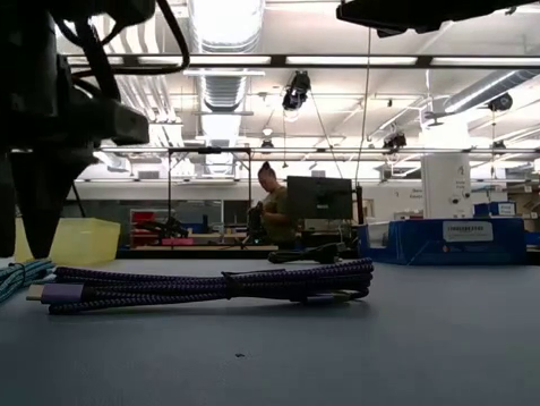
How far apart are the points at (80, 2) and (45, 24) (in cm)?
4.2
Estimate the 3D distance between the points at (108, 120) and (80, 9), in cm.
8.1
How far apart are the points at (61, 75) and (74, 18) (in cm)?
4.7
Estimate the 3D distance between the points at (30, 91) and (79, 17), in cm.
5.8
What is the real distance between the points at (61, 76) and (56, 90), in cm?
2.1
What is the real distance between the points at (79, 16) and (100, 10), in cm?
1.6
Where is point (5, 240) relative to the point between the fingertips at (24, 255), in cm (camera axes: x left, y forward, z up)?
1.3, -0.1, 1.0
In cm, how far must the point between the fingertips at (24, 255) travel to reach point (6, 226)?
2.5
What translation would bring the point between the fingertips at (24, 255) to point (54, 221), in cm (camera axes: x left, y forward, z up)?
-2.2, -0.2, 2.4
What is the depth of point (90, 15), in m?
0.240
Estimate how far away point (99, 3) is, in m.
0.224
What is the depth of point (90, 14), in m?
0.237
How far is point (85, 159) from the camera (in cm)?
25.3
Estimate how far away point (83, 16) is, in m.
0.240
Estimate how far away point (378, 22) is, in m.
0.455
